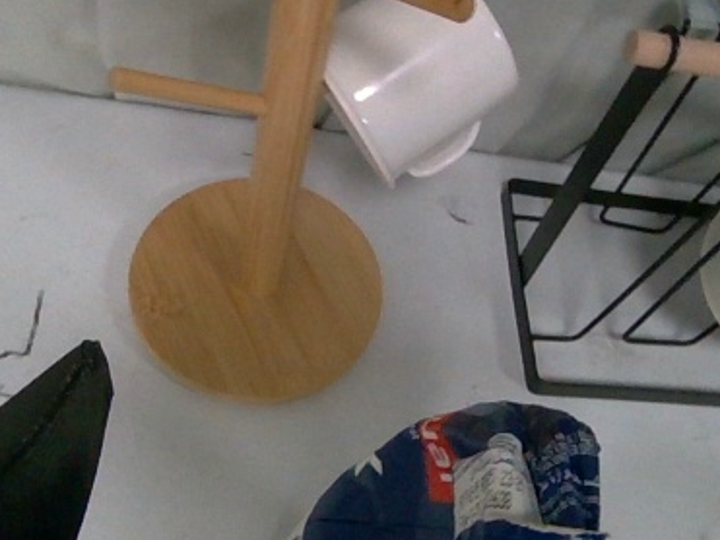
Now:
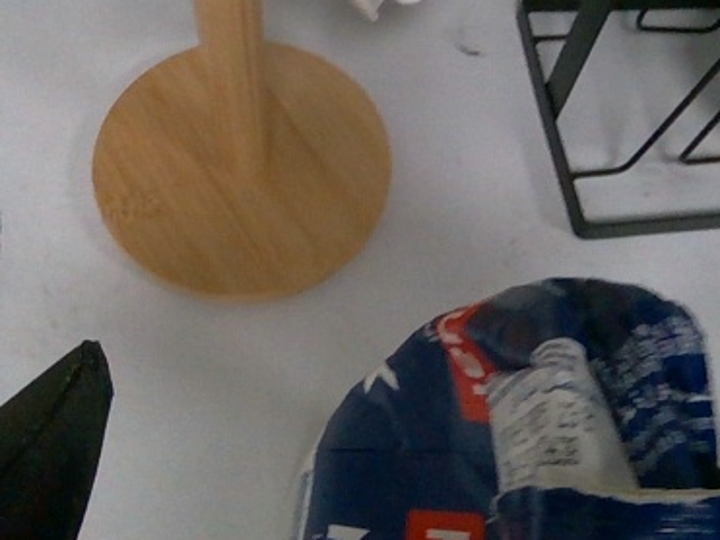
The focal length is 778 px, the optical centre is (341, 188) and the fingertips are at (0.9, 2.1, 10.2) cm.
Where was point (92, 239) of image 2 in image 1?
[118, 328]
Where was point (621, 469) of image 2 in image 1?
[536, 517]
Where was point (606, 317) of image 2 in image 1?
[538, 428]
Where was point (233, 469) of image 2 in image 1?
out of view
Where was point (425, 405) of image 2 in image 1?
[402, 488]
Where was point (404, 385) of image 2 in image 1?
[387, 472]
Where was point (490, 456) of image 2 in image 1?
[448, 525]
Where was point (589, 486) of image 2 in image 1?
[514, 519]
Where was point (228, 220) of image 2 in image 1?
[238, 329]
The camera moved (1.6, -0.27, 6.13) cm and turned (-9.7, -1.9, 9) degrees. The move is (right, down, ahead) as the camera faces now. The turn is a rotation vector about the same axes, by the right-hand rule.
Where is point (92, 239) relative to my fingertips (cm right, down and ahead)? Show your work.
Match in image 1: (118, 328)
Lens distortion: small
With the camera's turn undone = (118, 328) rotated by (9.7, 1.9, -9) degrees = (163, 225)
Parallax in x = 163 - 92 = 71 px
Pixels from centre = 163 - 341 = -178 px
Depth = (focal length * move right - pixels from centre * move ahead) / parallax = (778 * 1.6 - (-178) * 6.13) / 71 = (1244.8 - (-1091.14)) / 71 = 2335.94 / 71 = 32.9 cm
Right of the camera = (x - centre x) * depth / focal length = (92 - 341) * 32.9 / 778 = -10.5 cm
Down from the camera = (y - centre y) * depth / focal length = (239 - 188) * 32.9 / 778 = 2.2 cm
Offset = (right, down, depth) - fingertips = (-10.5, 2.2, 32.9) - (0.9, 2.1, 10.2) = (-11.4, 0.1, 22.7) cm
Would closing now pinch that exact spot? no
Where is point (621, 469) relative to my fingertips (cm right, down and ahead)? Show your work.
Match in image 1: (536, 517)
Lens distortion: small
With the camera's turn undone = (536, 517) rotated by (9.7, 1.9, -9) degrees = (590, 339)
Parallax in y = 339 - 469 = -130 px
Pixels from centre = 339 - 188 = 151 px
Depth = (focal length * move down - pixels from centre * move ahead) / parallax = (778 * (-0.27) - 151 * 6.13) / (-130) = (-210.06 - 925.63) / (-130) = -1135.69 / (-130) = 8.7 cm
Right of the camera = (x - centre x) * depth / focal length = (621 - 341) * 8.7 / 778 = 3.1 cm
Down from the camera = (y - centre y) * depth / focal length = (469 - 188) * 8.7 / 778 = 3.1 cm
Offset = (right, down, depth) - fingertips = (3.1, 3.1, 8.7) - (0.9, 2.1, 10.2) = (2.2, 1.0, -1.5) cm
Would closing now pinch that exact spot? maybe
